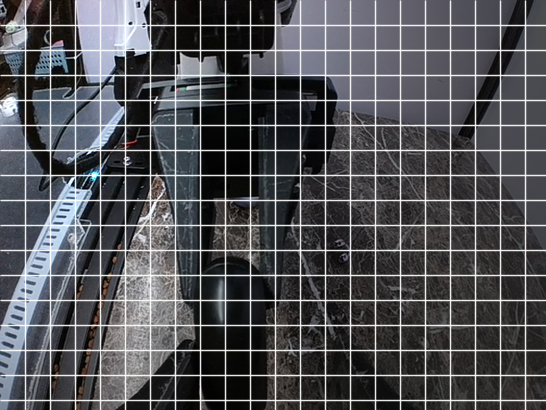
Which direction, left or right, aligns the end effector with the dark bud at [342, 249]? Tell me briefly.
I'd say right.
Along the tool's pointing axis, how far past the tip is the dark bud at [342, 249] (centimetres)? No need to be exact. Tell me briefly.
22 centimetres ahead.
